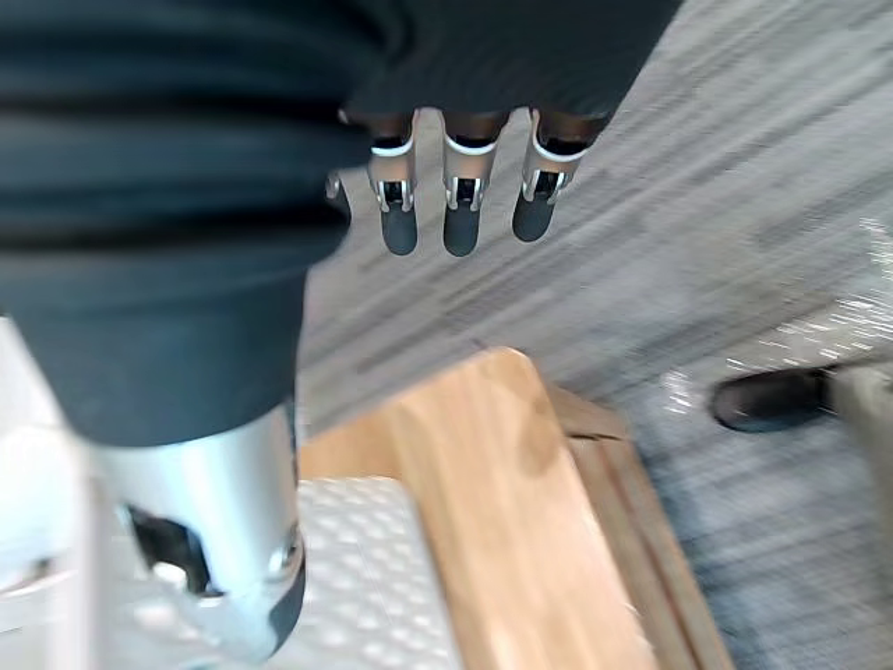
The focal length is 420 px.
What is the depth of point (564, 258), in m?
0.729
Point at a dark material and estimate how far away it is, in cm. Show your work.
Location: (783, 398)
Opposite edges: (767, 373), (774, 430)
Size in pixels = sqrt((774 - 767)^2 + (430 - 373)^2) = 57 px
True size: about 7.2 cm
Distance = focal length * true size / size in pixels = 420 * 7.2 / 57 = 53.1 cm
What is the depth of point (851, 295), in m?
0.540
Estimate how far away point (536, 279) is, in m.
0.748
